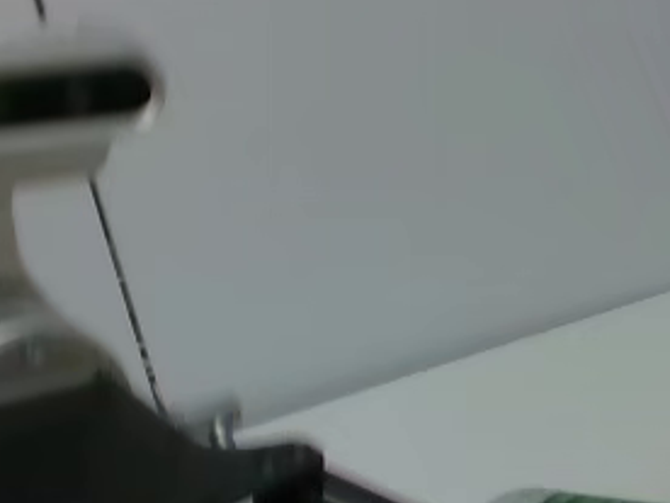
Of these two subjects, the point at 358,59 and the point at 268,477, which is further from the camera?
the point at 358,59

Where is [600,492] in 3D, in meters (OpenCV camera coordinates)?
(0.124, 0.112, 0.677)

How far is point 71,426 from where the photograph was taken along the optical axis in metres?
0.41

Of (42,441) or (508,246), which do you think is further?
(508,246)

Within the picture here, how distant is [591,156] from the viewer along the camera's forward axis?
0.92 meters

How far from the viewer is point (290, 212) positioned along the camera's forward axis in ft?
2.92

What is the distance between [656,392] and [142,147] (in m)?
0.33

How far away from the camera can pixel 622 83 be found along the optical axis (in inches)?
36.11

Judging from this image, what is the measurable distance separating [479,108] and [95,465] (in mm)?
549

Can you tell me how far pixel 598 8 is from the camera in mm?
903

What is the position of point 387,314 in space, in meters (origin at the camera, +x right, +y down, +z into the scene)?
(0.033, 0.040, 0.917)

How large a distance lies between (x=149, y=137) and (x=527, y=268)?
25.2 cm

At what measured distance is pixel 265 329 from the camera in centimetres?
90.2

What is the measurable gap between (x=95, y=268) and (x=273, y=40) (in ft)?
0.56

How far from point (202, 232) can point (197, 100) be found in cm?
7.8

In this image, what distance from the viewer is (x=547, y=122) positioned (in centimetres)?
91.3

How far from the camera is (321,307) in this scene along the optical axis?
35.70 inches

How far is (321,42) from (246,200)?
0.341 feet

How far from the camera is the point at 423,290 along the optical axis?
0.92 metres

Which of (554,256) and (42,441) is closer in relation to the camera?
(42,441)

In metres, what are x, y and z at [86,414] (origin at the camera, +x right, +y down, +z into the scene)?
(-0.069, 0.045, 0.409)
